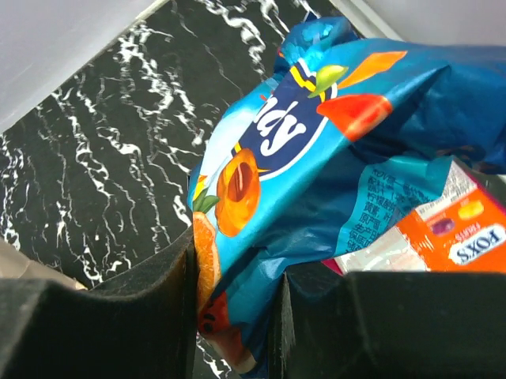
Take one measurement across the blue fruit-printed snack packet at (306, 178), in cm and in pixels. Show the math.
True size ≈ 9.3 cm
Edge pixels: (200, 271), (461, 46)
Apparent size = sqrt((461 - 200)^2 + (271 - 46)^2) = 345 px
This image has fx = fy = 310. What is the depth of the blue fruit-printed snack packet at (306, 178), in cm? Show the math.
Depth = focal length * true size / apparent size = 310 * 9.3 / 345 = 8.4 cm
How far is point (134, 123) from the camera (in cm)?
42.0
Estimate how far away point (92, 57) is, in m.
0.475
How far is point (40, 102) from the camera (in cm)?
48.5
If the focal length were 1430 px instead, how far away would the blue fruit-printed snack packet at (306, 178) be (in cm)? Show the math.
Depth = focal length * true size / apparent size = 1430 * 9.3 / 345 = 38.5 cm
